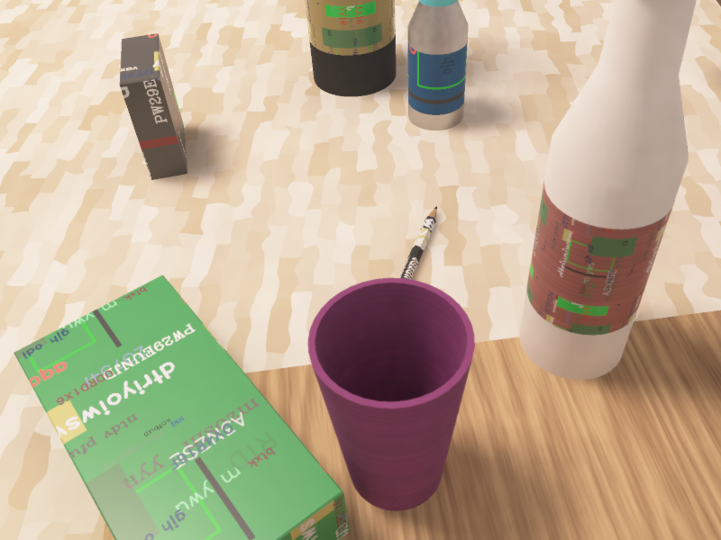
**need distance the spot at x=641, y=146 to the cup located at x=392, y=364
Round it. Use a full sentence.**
The distance of the spot at x=641, y=146 from the cup located at x=392, y=364 is about 15cm.

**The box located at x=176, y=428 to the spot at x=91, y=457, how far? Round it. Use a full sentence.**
The box located at x=176, y=428 and the spot at x=91, y=457 sit about 4cm from each other.

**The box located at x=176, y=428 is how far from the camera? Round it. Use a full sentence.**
Seen from the camera, the box located at x=176, y=428 lies at a depth of 34cm.

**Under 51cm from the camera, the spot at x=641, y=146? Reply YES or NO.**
YES.

